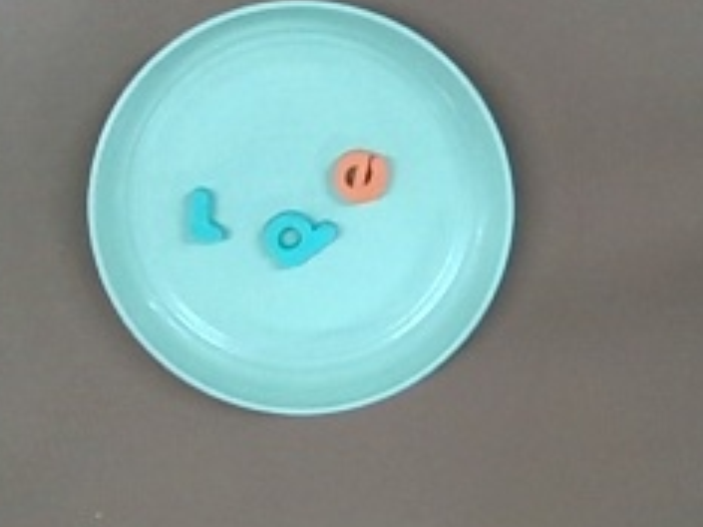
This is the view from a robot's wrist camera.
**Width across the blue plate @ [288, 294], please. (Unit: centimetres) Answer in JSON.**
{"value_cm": 19.9}

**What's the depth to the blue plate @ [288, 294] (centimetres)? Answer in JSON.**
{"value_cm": 57.4}

